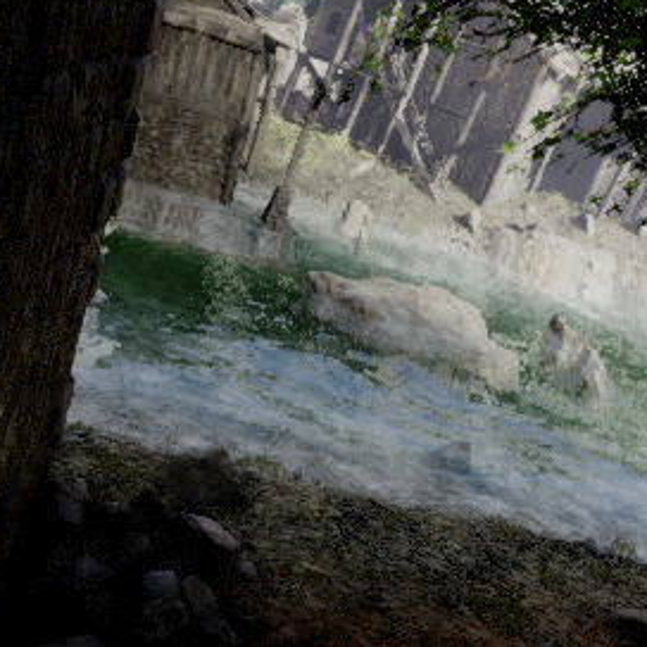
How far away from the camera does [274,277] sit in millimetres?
26841

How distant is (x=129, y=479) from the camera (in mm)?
10499

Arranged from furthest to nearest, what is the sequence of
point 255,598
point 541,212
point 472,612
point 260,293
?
1. point 541,212
2. point 260,293
3. point 472,612
4. point 255,598

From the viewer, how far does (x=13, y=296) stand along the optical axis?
3.93 metres

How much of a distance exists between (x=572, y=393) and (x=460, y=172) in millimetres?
18620

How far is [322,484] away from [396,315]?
1028 cm

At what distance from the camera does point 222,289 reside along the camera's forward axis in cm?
2417

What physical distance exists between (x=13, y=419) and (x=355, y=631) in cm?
474

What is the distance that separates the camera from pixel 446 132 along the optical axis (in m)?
41.6

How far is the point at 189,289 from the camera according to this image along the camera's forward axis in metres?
23.2

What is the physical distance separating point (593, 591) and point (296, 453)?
17.7 ft

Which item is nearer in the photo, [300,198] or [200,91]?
[200,91]

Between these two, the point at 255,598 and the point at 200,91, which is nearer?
the point at 255,598

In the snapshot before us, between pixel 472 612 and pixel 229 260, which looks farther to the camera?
pixel 229 260

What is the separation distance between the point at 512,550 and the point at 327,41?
3588 centimetres

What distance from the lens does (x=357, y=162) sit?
129 ft

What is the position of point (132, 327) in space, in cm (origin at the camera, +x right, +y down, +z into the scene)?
(-482, 9, 1887)

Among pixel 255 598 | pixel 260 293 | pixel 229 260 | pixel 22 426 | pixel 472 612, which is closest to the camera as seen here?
pixel 22 426

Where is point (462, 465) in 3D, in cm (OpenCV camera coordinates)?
(282, 299, 1618)

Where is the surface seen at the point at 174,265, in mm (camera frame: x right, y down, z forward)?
(-4856, -1816, 24780)

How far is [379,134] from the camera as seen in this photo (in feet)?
144

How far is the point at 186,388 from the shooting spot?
16128 mm

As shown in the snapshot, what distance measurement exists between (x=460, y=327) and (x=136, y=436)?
1321 centimetres
